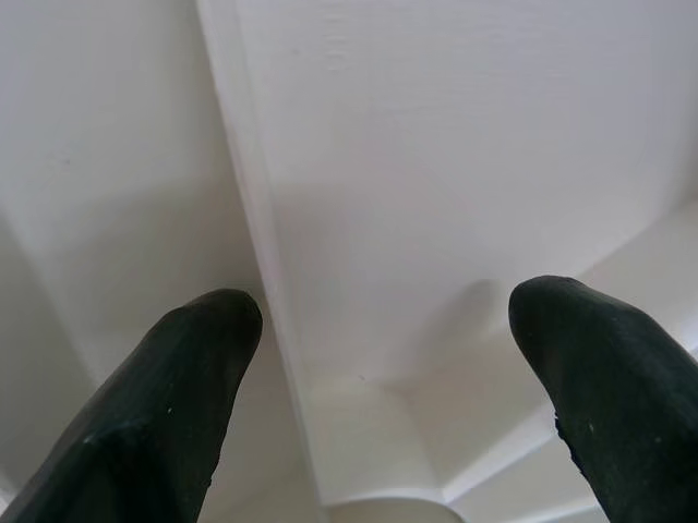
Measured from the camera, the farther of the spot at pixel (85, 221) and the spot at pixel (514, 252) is the spot at pixel (514, 252).
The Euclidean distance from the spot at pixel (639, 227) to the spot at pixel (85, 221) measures 14 centimeters.
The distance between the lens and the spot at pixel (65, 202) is 8 centimeters.
